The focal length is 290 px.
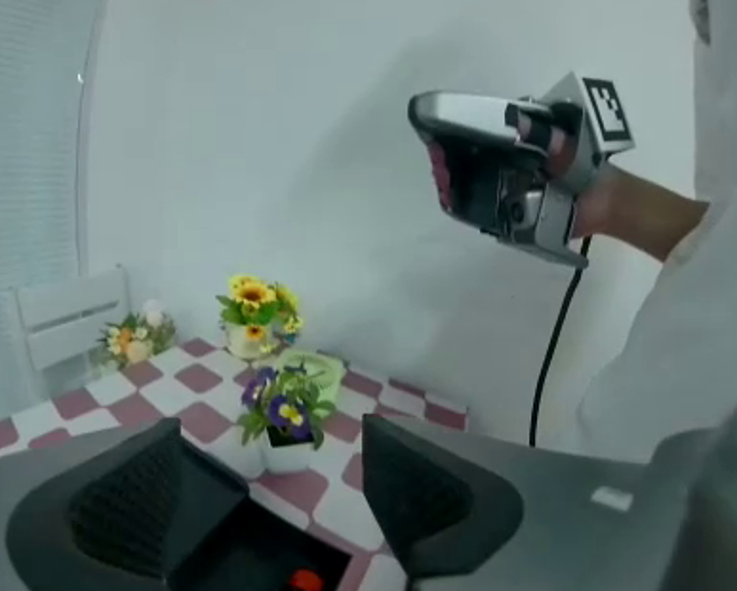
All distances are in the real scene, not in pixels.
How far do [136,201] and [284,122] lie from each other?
0.55 meters

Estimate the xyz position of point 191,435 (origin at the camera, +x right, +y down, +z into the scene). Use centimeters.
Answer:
(-25.8, 22.5, 36.2)

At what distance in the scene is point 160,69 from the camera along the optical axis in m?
0.60

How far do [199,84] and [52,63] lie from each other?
1.418ft

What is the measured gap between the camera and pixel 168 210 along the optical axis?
0.77m

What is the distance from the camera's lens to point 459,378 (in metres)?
0.65

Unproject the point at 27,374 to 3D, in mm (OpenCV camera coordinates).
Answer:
(-900, 250, 418)

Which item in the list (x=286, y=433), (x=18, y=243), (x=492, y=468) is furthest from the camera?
(x=18, y=243)

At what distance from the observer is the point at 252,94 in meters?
0.61

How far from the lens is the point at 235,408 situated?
44.7 centimetres

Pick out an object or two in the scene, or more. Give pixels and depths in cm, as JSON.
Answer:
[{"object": "purple flower pot", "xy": [280, 416], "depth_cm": 30.7}]

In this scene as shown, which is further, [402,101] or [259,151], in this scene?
[259,151]

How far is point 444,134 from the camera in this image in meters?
0.20

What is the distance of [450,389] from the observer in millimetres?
655

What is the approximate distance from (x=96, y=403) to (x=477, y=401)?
75.7 centimetres

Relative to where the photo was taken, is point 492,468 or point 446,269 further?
point 446,269

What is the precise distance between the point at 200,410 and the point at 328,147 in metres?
0.61

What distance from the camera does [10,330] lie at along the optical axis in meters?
0.36
